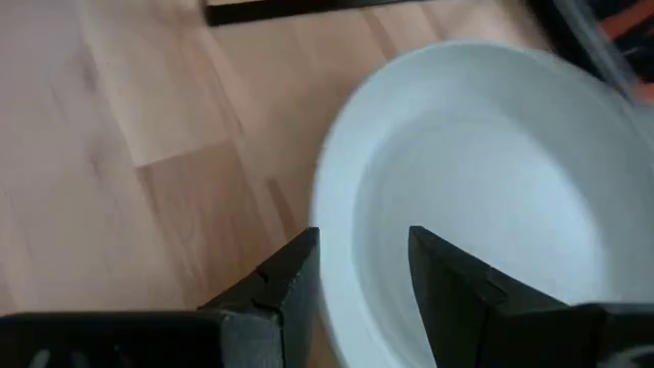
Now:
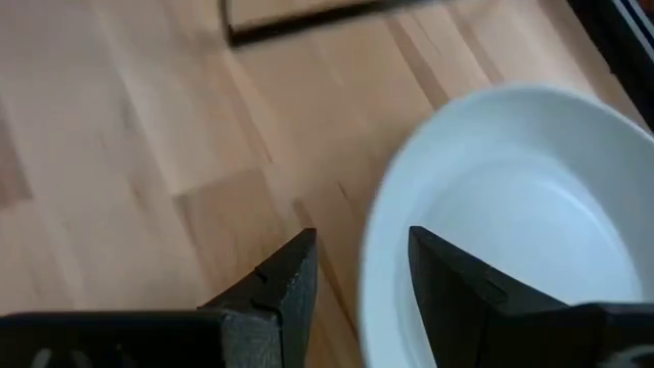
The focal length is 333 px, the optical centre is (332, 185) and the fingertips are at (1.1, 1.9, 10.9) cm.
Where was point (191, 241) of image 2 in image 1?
[156, 219]
